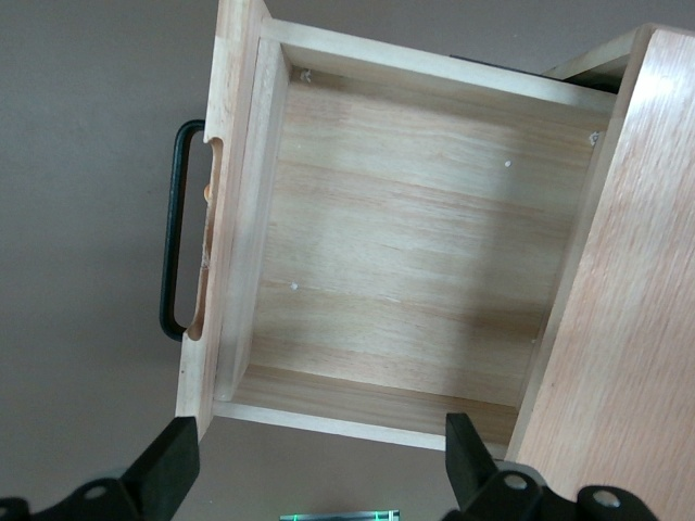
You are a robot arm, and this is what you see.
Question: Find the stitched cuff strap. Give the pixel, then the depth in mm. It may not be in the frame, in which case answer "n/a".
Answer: n/a

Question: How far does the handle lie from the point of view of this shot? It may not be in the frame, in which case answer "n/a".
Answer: 319 mm.

